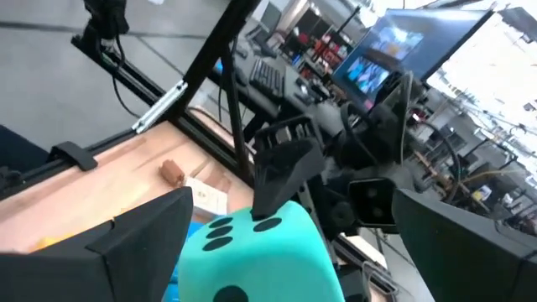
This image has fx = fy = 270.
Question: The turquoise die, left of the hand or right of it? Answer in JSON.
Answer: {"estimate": "left"}

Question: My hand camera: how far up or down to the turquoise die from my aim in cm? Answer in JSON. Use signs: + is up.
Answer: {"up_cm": -3.4}

